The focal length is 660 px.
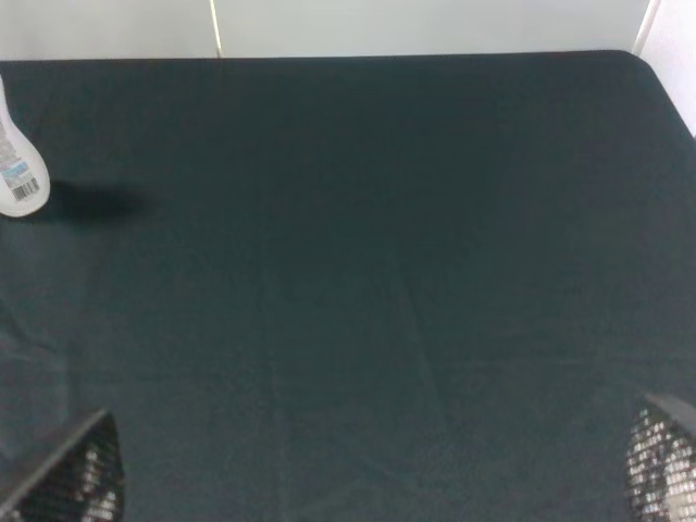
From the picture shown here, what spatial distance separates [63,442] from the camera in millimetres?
104

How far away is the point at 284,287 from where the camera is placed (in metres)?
0.448

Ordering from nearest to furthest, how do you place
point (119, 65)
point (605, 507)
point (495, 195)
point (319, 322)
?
1. point (605, 507)
2. point (319, 322)
3. point (495, 195)
4. point (119, 65)

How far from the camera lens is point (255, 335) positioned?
0.422 m

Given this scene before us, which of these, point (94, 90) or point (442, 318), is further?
point (94, 90)

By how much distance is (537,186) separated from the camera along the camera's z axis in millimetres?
523

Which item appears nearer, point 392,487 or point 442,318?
point 392,487

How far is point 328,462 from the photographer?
1.209 ft

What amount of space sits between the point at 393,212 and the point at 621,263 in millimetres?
166

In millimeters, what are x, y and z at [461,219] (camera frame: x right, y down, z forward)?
(83, -32, 496)

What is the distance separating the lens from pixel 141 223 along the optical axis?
484mm

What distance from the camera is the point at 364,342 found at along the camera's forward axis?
16.59 inches

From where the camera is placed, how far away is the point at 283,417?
15.17 inches

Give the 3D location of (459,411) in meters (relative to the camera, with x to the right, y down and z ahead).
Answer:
(0.064, 0.088, 0.391)

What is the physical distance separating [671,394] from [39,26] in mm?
581

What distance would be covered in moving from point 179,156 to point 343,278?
0.181m

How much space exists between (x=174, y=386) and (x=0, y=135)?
0.197m

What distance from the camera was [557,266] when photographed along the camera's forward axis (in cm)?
46.8

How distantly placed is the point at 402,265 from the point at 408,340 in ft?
0.207

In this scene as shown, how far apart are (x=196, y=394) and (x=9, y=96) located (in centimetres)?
35.2

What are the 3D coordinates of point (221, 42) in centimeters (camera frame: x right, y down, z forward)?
(-11.9, -20.3, 61.8)

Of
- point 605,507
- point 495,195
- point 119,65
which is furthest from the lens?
point 119,65

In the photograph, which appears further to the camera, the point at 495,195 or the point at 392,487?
the point at 495,195
